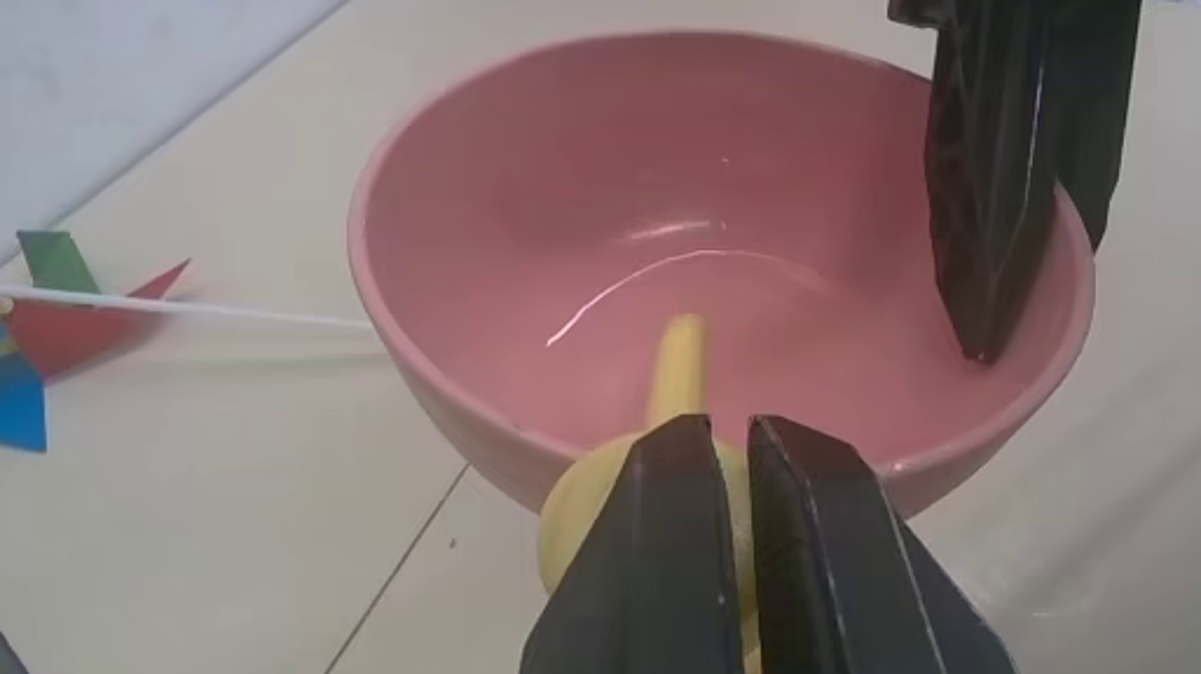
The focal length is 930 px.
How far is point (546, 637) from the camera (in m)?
0.066
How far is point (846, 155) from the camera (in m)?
0.206
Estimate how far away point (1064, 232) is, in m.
0.157
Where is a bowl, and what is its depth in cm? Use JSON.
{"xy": [694, 225], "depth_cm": 21.8}
